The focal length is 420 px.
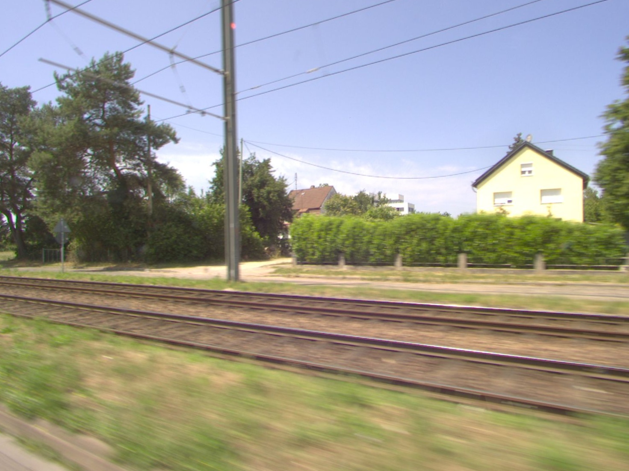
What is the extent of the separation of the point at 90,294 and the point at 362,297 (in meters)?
8.77

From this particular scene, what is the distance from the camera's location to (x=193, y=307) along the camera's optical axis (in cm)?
1057

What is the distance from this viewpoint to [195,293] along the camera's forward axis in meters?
13.7

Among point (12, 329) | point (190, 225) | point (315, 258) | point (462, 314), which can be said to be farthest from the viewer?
point (190, 225)

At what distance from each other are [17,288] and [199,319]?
11.7 metres

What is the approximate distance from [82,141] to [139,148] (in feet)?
11.4

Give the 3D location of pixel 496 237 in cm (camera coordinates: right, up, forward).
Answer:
(775, -7, 1749)

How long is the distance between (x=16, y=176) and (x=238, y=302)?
36.7 metres

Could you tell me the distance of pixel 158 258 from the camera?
1217 inches

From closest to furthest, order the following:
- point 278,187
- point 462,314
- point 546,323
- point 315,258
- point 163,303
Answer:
point 546,323 → point 462,314 → point 163,303 → point 315,258 → point 278,187

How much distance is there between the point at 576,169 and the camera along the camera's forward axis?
130 ft

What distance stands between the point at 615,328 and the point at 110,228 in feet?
115

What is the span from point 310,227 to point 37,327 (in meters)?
17.6

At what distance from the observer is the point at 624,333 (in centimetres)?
617

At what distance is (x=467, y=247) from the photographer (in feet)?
59.6

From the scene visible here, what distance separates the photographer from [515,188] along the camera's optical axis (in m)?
42.8

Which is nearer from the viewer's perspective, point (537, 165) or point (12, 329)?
point (12, 329)

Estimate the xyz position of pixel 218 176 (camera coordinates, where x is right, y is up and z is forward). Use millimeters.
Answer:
(-9141, 5471, 40948)

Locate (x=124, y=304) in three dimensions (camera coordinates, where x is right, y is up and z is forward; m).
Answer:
(-5.02, -1.77, 11.37)

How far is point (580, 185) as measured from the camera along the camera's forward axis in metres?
39.7

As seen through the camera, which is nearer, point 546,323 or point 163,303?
point 546,323

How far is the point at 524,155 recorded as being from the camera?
42386 millimetres
